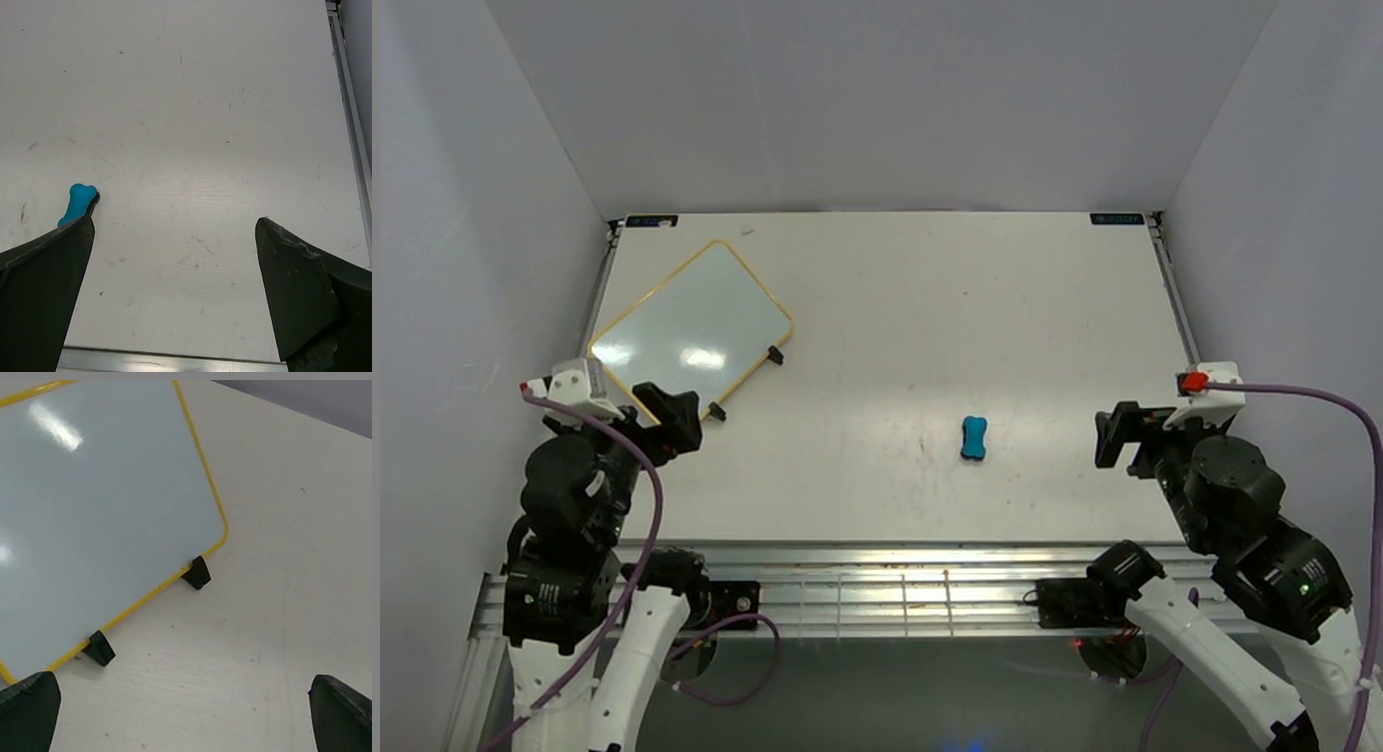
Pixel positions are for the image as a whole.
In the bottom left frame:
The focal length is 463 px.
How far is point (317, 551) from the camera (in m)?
0.61
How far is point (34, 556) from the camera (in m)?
0.39
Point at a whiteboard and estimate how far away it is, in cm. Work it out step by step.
Location: (49, 499)
Edges: (10, 396), (93, 631)
Span in pixels = sqrt((93 - 10)**2 + (631 - 396)**2) = 249 px
Actual span ~ 20.5 cm
Depth = focal length * actual span / span in pixels = 463 * 20.5 / 249 = 38.1 cm
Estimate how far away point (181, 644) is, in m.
0.49
